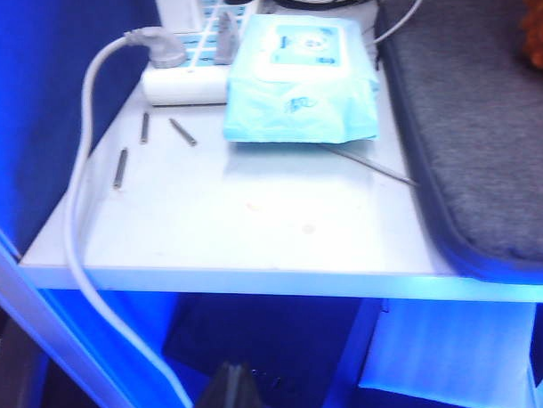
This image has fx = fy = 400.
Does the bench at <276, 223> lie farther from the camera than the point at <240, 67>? no
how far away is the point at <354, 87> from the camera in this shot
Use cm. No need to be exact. 30
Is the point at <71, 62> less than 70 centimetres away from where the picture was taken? yes
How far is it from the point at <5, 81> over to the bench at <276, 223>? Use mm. 197
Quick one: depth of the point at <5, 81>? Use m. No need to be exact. 0.26
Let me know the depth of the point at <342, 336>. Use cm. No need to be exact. 49
